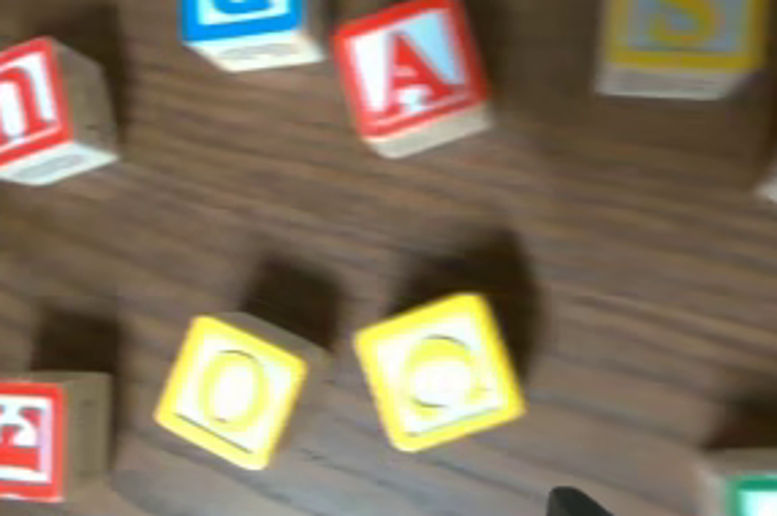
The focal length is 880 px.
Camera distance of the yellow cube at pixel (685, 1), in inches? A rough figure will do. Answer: roughly 7 in
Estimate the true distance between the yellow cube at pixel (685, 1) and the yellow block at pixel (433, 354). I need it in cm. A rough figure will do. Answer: roughly 9 cm
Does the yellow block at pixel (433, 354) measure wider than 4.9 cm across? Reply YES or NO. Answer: NO
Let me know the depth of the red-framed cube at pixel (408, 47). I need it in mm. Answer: roughly 205 mm
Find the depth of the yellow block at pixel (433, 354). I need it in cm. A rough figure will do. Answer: roughly 20 cm
